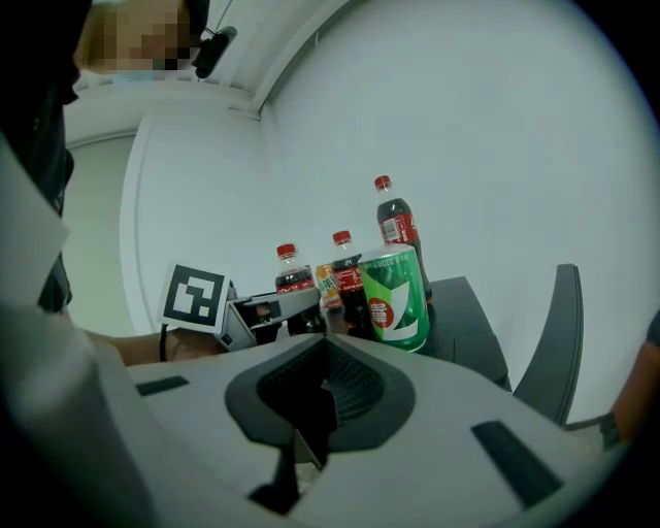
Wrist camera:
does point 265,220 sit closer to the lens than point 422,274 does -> no
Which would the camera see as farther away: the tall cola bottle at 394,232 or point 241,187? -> point 241,187
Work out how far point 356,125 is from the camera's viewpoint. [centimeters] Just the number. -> 62.3
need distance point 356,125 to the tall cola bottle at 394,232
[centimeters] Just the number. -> 72.7
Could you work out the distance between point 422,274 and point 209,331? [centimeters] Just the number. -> 29.2
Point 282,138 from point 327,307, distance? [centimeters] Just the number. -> 127.9
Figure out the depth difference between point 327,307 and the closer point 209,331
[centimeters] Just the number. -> 25.2
